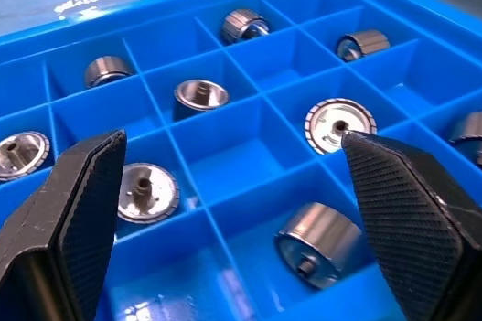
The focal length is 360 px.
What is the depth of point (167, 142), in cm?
18.4
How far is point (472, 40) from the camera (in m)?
0.191
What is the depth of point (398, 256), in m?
0.075
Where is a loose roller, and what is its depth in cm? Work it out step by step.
Pixel: (317, 242)
Edge pixels: (294, 272), (344, 215)
Apparent size = √((344 - 294)² + (272 - 215)²) = 76 px
Actual size ≈ 3.2 cm
Distance = focal length · actual size / apparent size = 360 · 3.2 / 76 = 15.2 cm
